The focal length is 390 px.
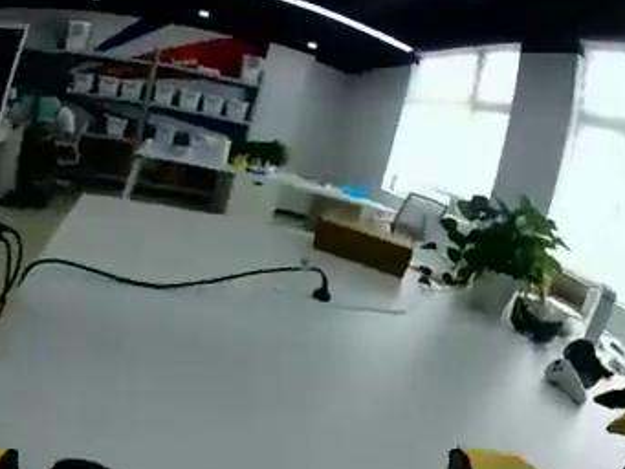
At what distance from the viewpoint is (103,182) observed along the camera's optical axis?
194.29 inches

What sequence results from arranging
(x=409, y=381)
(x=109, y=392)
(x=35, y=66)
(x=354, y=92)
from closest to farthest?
1. (x=109, y=392)
2. (x=409, y=381)
3. (x=35, y=66)
4. (x=354, y=92)

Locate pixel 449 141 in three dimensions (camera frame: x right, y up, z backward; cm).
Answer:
(156.6, 105.3, -411.0)

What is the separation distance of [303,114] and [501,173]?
3.791 metres

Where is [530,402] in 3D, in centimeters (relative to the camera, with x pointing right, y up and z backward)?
(41.6, -28.7, -58.5)

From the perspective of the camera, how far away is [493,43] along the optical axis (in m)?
3.625

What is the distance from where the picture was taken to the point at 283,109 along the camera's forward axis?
6.091 meters

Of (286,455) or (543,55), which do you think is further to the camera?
(543,55)

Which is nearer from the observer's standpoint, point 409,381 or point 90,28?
point 409,381

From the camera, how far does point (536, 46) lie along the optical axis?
9.617 ft

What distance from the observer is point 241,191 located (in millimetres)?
3179

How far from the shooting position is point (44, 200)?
346.2 cm

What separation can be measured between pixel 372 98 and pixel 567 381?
222.49 inches

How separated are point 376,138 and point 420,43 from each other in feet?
5.125

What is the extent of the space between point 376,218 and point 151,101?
3.943 metres

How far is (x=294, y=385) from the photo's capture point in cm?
45.1

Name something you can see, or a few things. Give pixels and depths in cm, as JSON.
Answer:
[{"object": "big white desk", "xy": [226, 383], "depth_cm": 41.2}]

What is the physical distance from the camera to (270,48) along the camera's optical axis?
583.4 cm
